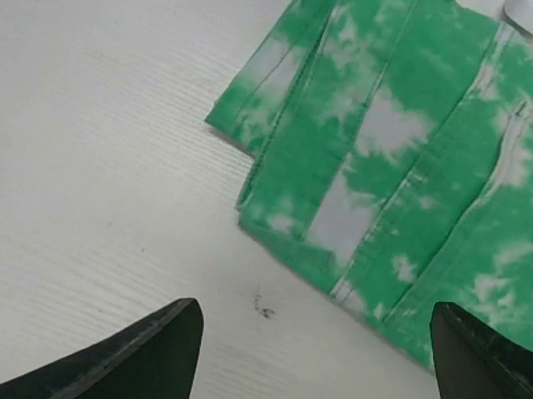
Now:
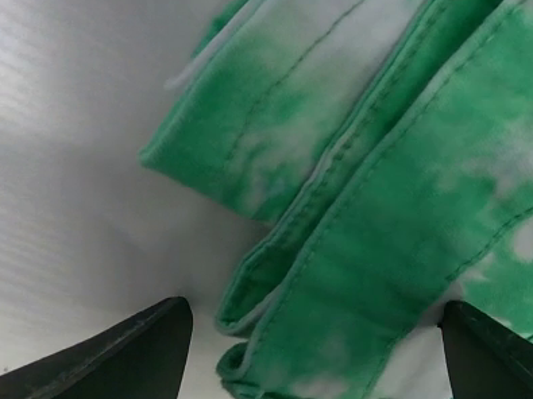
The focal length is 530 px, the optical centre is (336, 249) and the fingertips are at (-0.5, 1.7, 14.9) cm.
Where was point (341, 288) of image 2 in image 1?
[286, 173]
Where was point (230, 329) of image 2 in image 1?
[242, 207]
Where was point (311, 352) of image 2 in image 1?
[274, 203]
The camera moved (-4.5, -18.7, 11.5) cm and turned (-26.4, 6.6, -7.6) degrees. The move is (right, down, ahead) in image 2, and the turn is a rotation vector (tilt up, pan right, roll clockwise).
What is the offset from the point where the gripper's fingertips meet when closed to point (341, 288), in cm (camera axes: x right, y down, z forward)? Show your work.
In image 1: (286, 173)
Lens distortion: small
Without the rotation = (286, 173) rotated by (26.4, -6.6, 7.6) degrees = (237, -133)
Parallax in y = -133 - 288 = -421 px
Pixels from centre = -133 - 249 = -382 px
Depth = (focal length * move down - pixels from centre * move ahead) / parallax = (530 * (-18.7) - (-382) * 11.5) / (-421) = (-9911 - (-4393)) / (-421) = -5518 / (-421) = 13.1 cm
Right of the camera = (x - centre x) * depth / focal length = (341 - 336) * 13.1 / 530 = 0.1 cm
Down from the camera = (y - centre y) * depth / focal length = (288 - 249) * 13.1 / 530 = 1.0 cm
Offset = (right, down, depth) - fingertips = (0.1, 1.0, 13.1) - (-0.5, 1.7, 14.9) = (0.6, -0.7, -1.8) cm
Between the fingers? no
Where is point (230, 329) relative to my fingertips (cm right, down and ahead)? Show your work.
In image 1: (242, 207)
Lens distortion: small
Without the rotation = (242, 207) rotated by (26.4, -6.6, 7.6) degrees = (181, -95)
Parallax in y = -95 - 329 = -424 px
Pixels from centre = -95 - 249 = -344 px
Depth = (focal length * move down - pixels from centre * move ahead) / parallax = (530 * (-18.7) - (-344) * 11.5) / (-424) = (-9911 - (-3956)) / (-424) = -5955 / (-424) = 14.0 cm
Right of the camera = (x - centre x) * depth / focal length = (230 - 336) * 14.0 / 530 = -2.8 cm
Down from the camera = (y - centre y) * depth / focal length = (329 - 249) * 14.0 / 530 = 2.1 cm
Offset = (right, down, depth) - fingertips = (-2.8, 2.1, 14.0) - (-0.5, 1.7, 14.9) = (-2.3, 0.4, -0.9) cm
Between the fingers? maybe
